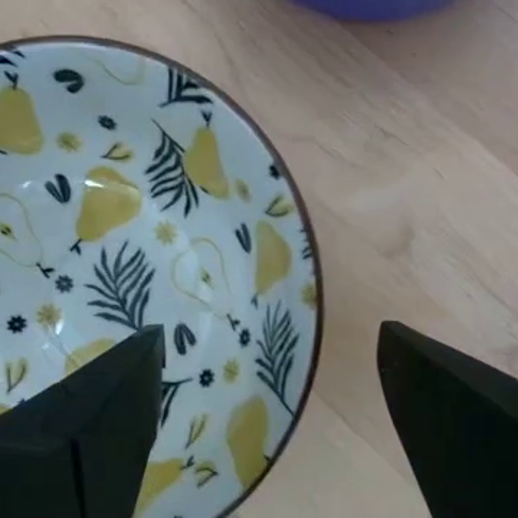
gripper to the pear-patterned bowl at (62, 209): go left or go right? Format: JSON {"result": "left"}
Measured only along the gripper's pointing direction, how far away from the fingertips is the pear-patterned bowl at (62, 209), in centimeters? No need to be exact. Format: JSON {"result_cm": 5}
